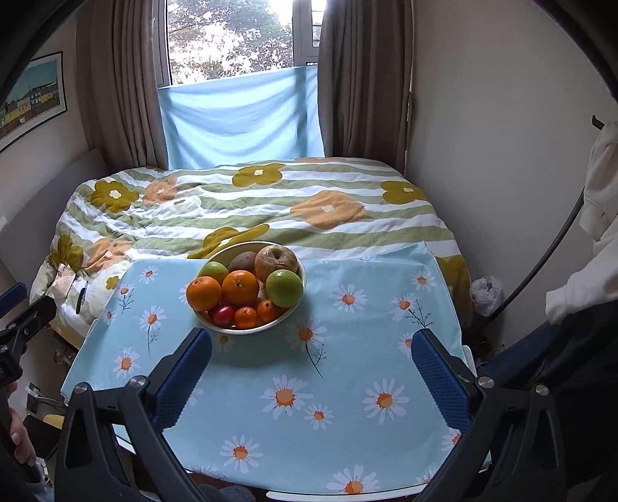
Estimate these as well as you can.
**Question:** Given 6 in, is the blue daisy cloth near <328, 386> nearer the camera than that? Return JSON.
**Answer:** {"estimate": false}

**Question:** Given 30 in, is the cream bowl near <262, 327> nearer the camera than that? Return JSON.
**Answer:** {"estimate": true}

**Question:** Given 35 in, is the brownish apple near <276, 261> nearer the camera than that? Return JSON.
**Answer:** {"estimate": true}

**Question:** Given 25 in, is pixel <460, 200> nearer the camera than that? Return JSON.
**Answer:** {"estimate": false}

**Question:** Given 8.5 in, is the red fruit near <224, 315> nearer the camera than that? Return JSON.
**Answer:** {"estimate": false}

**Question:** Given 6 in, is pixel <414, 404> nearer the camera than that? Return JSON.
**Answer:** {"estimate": false}

